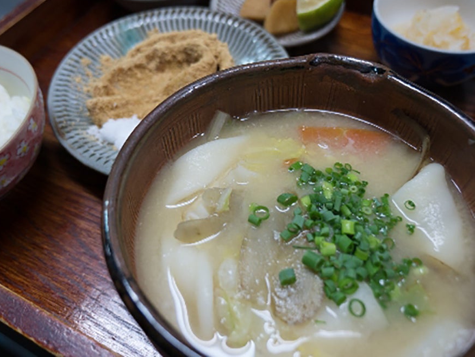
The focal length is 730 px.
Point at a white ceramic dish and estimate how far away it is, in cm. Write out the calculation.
Position in the image: (117, 46)
Endpoints: (49, 113), (236, 17)
Span in the image = sqrt((236 - 49)^2 + (113 - 17)^2) = 210 px
Real span: about 14.7 cm
Depth = focal length * real span / span in the image = 730 * 14.7 / 210 = 51.1 cm
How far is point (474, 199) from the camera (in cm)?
35.9
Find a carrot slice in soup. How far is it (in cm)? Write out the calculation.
Position in the image: (344, 138)
Endpoints: (300, 134), (388, 141)
Span in the image = sqrt((388 - 300)^2 + (141 - 134)^2) = 88 px
Real span: about 4.7 cm
Depth = focal length * real span / span in the image = 730 * 4.7 / 88 = 39.0 cm
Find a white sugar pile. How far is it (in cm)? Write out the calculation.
Position in the image: (115, 130)
Endpoints: (88, 133), (140, 121)
Span in the image = sqrt((140 - 88)^2 + (133 - 121)^2) = 53 px
Real span: about 3.3 cm
Depth = focal length * real span / span in the image = 730 * 3.3 / 53 = 45.5 cm
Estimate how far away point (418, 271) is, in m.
0.34
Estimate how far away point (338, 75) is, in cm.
38.2
